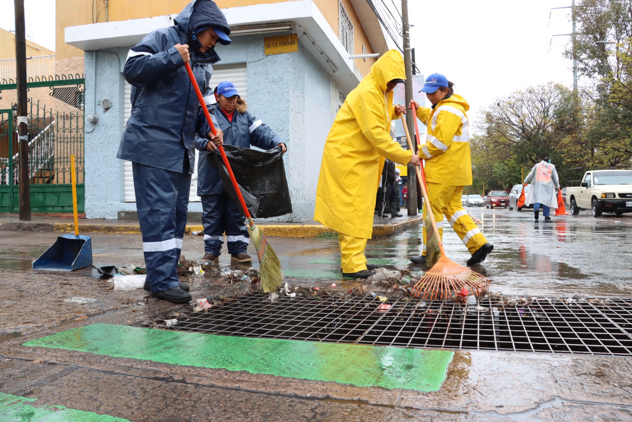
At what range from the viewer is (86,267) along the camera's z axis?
4.51 meters

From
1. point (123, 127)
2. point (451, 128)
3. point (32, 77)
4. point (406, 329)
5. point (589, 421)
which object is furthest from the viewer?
point (32, 77)

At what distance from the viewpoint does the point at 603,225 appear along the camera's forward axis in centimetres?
1062

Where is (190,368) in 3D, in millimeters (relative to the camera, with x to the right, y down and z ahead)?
(-494, 623, 1847)

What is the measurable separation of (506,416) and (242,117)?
459 centimetres

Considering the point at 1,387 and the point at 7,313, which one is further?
the point at 7,313

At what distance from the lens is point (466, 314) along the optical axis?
273cm

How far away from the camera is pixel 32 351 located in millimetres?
2037

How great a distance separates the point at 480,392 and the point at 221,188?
12.8 feet

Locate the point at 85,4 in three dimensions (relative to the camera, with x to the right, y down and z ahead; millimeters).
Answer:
(-5137, -4613, 10414)

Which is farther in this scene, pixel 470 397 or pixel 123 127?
pixel 123 127

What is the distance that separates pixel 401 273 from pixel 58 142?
33.6ft

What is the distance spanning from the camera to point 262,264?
345 centimetres

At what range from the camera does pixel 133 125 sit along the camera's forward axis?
3203mm

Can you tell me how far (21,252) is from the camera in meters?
5.75

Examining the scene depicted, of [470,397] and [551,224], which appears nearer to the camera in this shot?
[470,397]

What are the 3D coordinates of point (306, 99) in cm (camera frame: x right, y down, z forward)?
(-20, -244, 1023)

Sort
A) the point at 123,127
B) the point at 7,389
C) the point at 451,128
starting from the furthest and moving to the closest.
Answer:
1. the point at 123,127
2. the point at 451,128
3. the point at 7,389

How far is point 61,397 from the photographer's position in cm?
159

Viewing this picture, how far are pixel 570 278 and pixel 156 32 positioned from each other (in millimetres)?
3689

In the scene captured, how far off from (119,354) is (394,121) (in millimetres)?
16990

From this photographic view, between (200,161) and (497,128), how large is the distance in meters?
38.4

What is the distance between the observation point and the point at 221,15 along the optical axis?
3.35 meters
